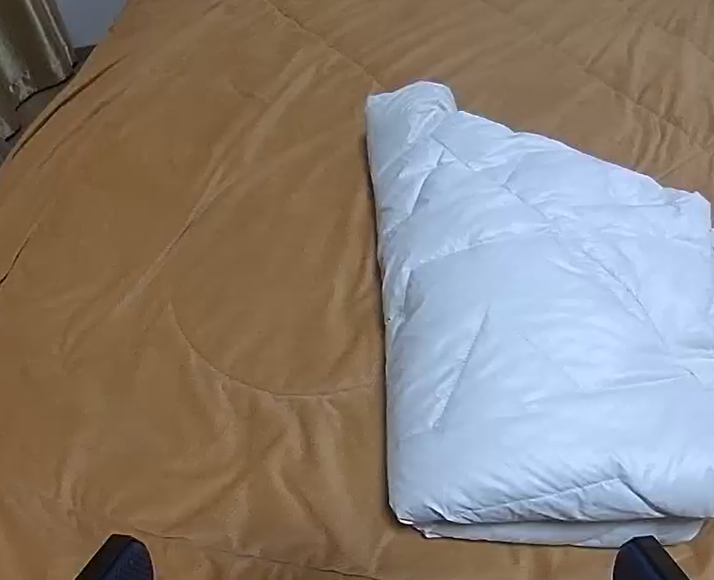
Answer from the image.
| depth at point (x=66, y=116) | 662 mm. |
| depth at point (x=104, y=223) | 543 mm. |
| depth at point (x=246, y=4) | 817 mm. |
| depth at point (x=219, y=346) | 453 mm. |
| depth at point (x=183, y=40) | 750 mm. |
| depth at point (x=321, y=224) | 527 mm. |
